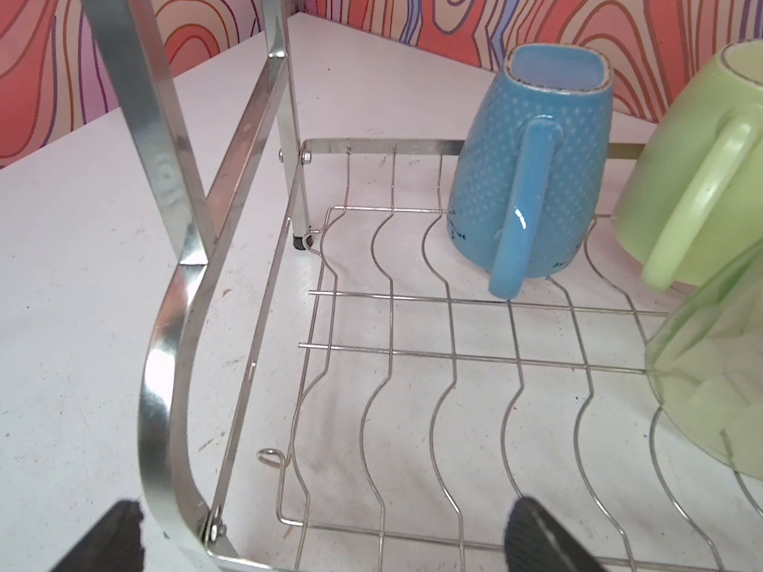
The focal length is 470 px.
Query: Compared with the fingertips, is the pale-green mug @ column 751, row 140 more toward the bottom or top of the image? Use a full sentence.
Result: The pale-green mug @ column 751, row 140 is nearer the top of the image than the fingertips.
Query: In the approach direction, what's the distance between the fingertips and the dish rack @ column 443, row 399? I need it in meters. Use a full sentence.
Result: In the pointing direction, the distance still to close between the jaws and the dish rack @ column 443, row 399 is 0.156 m.
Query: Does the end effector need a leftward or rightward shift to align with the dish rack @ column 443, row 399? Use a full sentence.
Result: Relative to the gripper, the dish rack @ column 443, row 399 is on the right.
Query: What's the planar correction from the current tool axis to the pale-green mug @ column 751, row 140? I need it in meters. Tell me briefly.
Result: Move the gripper 0.201 m right and 0.036 m up.
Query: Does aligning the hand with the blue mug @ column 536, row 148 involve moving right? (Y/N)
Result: Y
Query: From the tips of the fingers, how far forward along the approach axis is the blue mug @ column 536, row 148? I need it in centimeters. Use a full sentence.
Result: The approach-axis offset between the TCP and the blue mug @ column 536, row 148 is 15.4 cm.
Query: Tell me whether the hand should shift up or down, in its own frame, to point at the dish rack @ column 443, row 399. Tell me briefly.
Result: Shift down.
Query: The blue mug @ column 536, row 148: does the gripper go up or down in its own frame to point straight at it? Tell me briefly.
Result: Move up.
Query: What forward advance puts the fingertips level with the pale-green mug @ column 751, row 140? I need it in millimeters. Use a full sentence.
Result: Along the gripper's pointing direction, the pale-green mug @ column 751, row 140 lies ahead of the fingertips by 149 mm.
